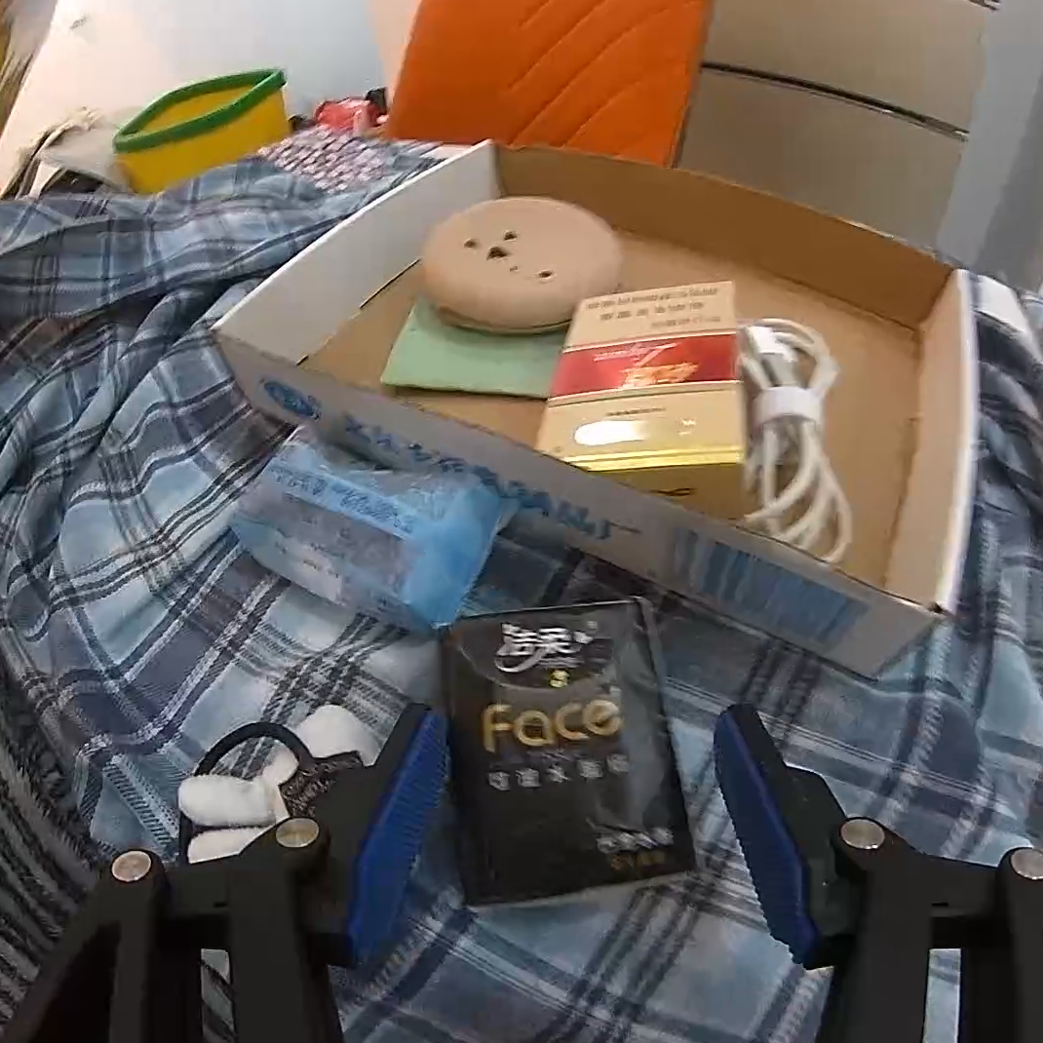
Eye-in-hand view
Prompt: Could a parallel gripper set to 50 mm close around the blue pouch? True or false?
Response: true

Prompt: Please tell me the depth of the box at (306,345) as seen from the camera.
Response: It's roughly 215 mm from the lens.

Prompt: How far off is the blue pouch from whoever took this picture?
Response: The depth is 141 mm.

